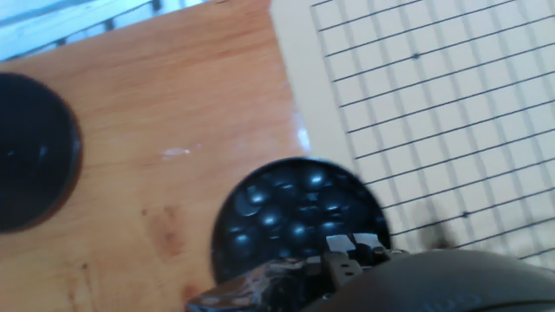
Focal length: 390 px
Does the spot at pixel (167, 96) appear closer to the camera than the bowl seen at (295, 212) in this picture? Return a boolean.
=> False
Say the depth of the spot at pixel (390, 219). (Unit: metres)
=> ~0.320 m
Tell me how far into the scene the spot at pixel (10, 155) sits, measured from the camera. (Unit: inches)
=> ~13.3 in
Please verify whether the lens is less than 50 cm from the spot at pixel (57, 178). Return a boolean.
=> True
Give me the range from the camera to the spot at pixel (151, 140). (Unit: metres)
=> ~0.336 m
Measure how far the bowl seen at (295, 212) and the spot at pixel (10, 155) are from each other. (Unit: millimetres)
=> ~250 mm
